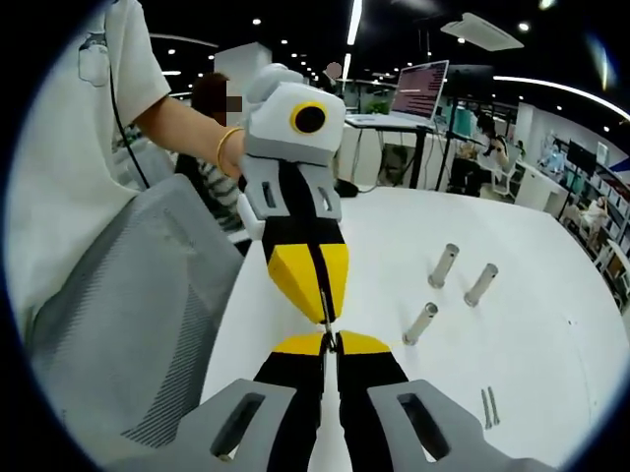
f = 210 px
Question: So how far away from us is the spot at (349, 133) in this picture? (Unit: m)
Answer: From the viewpoint of this photo, the spot at (349, 133) is 1.721 meters away.

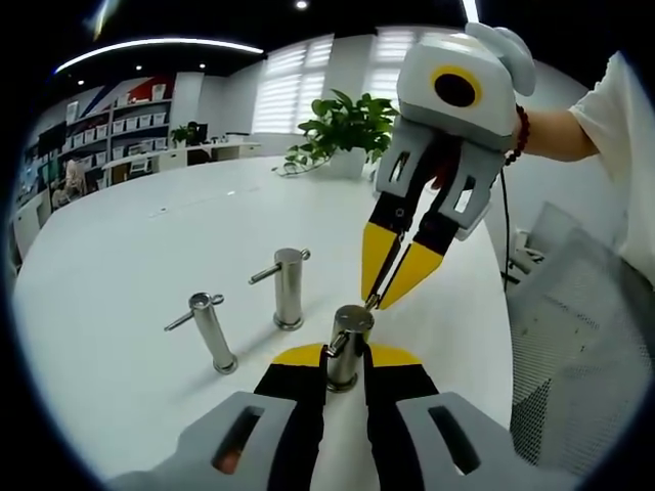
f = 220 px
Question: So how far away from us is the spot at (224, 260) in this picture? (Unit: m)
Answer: From the viewpoint of this photo, the spot at (224, 260) is 0.227 meters away.

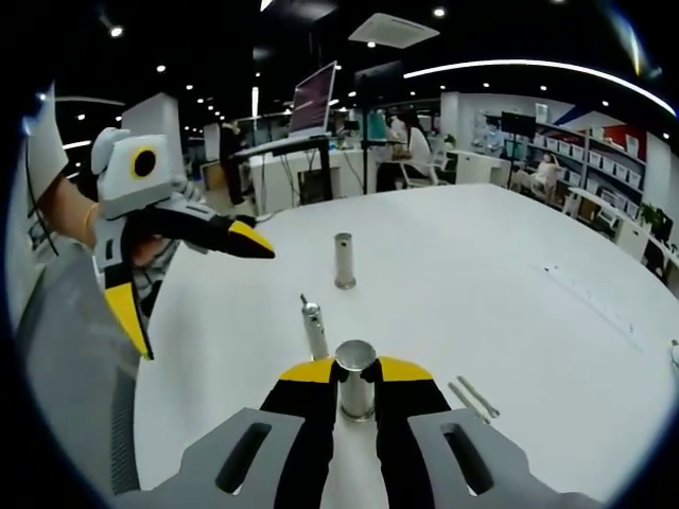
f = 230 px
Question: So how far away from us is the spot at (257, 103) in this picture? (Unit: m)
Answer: From the viewpoint of this photo, the spot at (257, 103) is 4.165 meters away.

